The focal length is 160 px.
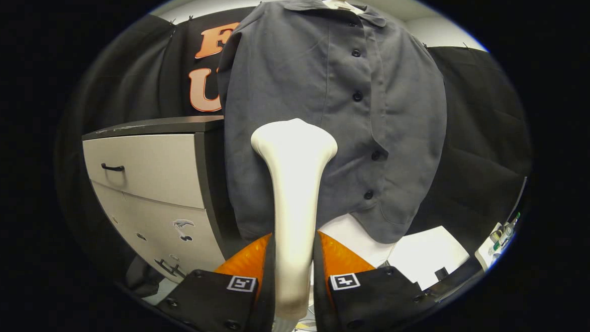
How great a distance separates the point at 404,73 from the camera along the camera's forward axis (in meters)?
0.217

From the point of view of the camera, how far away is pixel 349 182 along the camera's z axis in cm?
25.1

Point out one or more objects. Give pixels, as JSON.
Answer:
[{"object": "pale hanger", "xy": [335, 1]}]

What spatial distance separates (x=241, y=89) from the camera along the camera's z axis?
0.206 metres

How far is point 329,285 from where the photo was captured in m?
0.062

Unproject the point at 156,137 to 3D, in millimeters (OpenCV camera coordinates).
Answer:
(-246, -59, 211)

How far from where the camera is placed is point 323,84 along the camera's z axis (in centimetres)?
22.1

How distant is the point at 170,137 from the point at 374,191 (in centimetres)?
36.2

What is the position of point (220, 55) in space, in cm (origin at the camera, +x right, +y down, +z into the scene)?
(-44.9, -76.8, 69.6)

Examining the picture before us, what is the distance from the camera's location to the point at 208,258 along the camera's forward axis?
1.096 feet

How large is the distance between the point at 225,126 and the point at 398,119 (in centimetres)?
28.5

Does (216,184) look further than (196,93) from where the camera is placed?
No

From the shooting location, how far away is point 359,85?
0.214m

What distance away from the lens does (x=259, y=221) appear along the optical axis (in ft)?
0.827

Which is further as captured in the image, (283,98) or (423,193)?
(423,193)

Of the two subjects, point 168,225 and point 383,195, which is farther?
point 168,225

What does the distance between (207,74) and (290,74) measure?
2.925 feet

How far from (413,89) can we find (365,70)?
0.116 m
